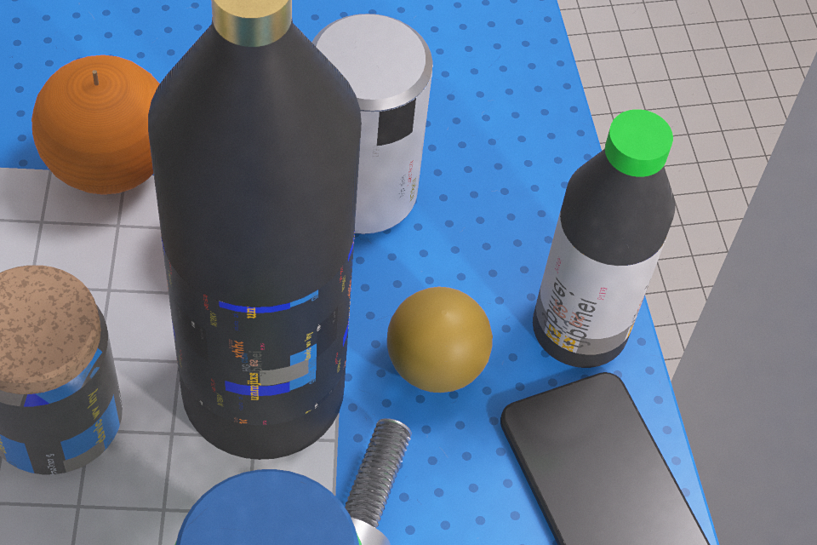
the jar seen at 54,372 depth from viewpoint	71cm.
3D dist the bottle seen at 607,243 to the can seen at 386,108	13cm.
closer to camera (the spot at pixel 29,94 vs the can seen at 386,108)	The can seen at 386,108.
point-to-point distance the jar seen at 54,372–the spot at pixel 25,284	5cm.
the spot at pixel 600,0 camera depth	224cm.
Euclidean the spot at pixel 89,238–the spot at pixel 600,0	150cm.
